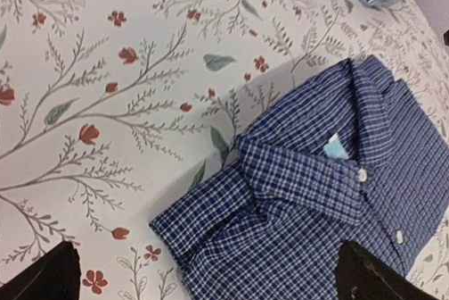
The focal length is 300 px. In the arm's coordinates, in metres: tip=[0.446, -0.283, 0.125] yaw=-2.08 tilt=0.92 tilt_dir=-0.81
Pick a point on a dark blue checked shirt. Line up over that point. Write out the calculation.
Dark blue checked shirt: pixel (252, 237)
Going straight down, the gripper lands at: (148, 246)
Gap right in the image ≈ 0.066 m
Gap up in the image ≈ 0.007 m
Image right, in the arm's axes = (cos(yaw), sin(yaw)) = (cos(-2.08), sin(-2.08)) = (-0.487, -0.873)
Image up, in the arm's axes = (-sin(yaw), cos(yaw)) = (0.873, -0.487)
Move = gap right · image right + gap up · image up = 0.066 · (-0.487, -0.873) + 0.007 · (0.873, -0.487) = (-0.026, -0.061) m
Target = tip + move = (0.446, -0.283) + (-0.026, -0.061) = (0.420, -0.344) m
Length of the move = √((-0.026)² + (-0.061)²) = 0.066 m
Lined up before the move (within 0.02 m)? 0.066 ≥ 0.02, so no
